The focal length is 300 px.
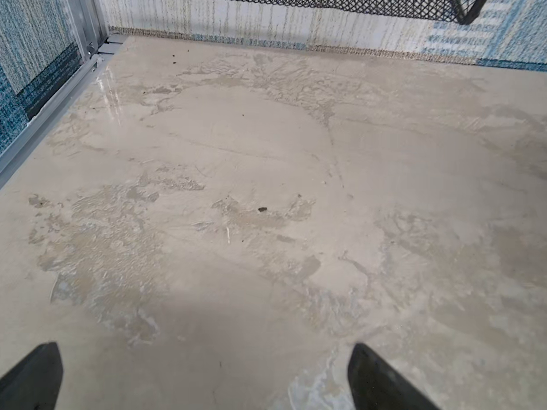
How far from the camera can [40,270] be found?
6.45 inches

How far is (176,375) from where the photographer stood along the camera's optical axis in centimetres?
15.0

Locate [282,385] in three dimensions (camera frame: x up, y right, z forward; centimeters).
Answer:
(-8.5, 0.2, 15.9)

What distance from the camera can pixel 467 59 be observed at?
0.424 metres

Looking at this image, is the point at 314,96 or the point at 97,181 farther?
the point at 314,96

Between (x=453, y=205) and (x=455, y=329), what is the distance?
0.297 ft

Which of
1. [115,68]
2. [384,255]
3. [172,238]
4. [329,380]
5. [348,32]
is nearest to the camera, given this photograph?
[329,380]

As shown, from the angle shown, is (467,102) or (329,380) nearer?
(329,380)

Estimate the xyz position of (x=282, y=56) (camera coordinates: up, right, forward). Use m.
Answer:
(0.167, 0.007, 0.361)

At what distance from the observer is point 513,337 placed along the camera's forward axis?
0.200m

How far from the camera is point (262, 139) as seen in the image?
26.8 cm

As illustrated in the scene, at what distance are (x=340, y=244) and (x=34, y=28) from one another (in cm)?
39.7

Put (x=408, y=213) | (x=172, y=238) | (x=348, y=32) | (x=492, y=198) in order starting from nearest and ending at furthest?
(x=172, y=238), (x=408, y=213), (x=492, y=198), (x=348, y=32)

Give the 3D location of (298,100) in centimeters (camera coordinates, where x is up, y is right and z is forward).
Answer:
(10.0, 2.2, 31.0)

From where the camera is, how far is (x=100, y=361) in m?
0.145

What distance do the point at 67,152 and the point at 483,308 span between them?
311 millimetres

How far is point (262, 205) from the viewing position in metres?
0.225

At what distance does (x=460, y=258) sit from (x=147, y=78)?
31.2 centimetres

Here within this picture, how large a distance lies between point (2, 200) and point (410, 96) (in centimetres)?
38.5

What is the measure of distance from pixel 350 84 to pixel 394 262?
0.199 meters

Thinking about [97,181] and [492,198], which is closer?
[97,181]

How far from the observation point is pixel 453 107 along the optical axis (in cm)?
33.2

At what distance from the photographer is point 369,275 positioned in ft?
0.677
